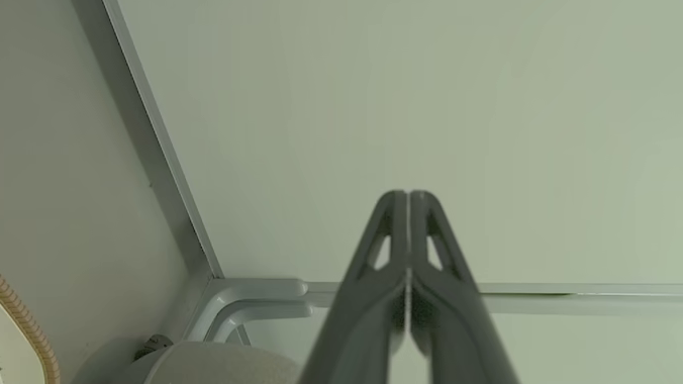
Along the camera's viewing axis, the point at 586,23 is 56 cm out.
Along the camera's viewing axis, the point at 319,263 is 88 cm out.
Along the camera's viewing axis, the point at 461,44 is 61 cm out.
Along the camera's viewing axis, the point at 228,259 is 91 cm out.
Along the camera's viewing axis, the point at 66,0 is 67 cm out.
